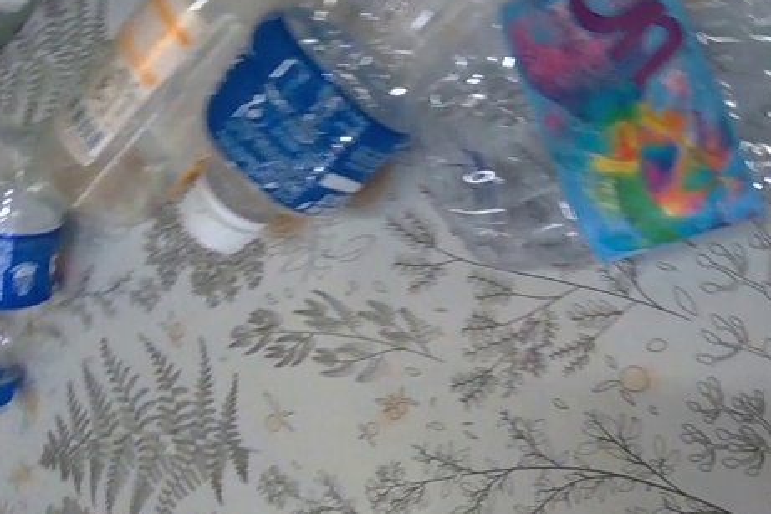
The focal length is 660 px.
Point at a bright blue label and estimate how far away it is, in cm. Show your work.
Location: (631, 97)
Opposite edges: (542, 129), (711, 66)
Size in the image = sqrt((711 - 542)^2 + (129 - 66)^2) = 180 px
Real size: about 4.6 cm
Distance = focal length * real size / size in the image = 660 * 4.6 / 180 = 16.9 cm
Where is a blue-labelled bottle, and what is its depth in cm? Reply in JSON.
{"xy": [296, 113], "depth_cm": 21.6}
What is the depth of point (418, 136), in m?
0.24
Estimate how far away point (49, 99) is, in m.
0.37
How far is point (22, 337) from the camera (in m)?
0.36
